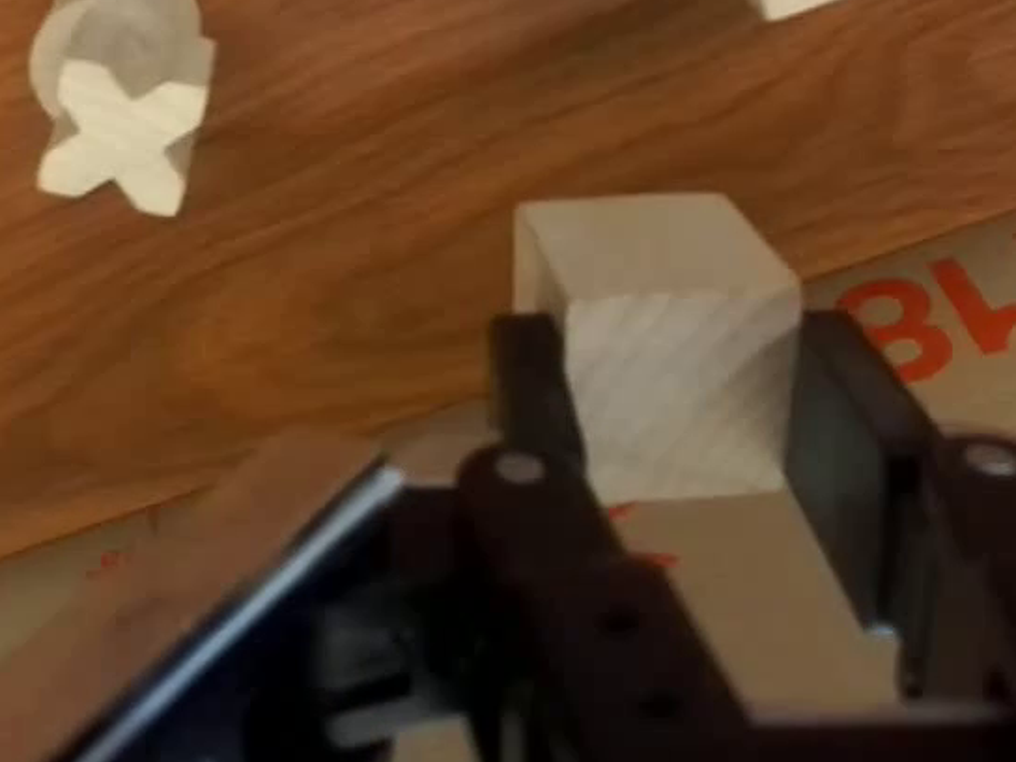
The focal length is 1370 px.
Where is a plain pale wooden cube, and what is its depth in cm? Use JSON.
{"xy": [654, 275], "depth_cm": 16.6}
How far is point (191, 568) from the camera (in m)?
0.110
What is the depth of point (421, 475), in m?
0.323
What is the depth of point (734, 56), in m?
0.288
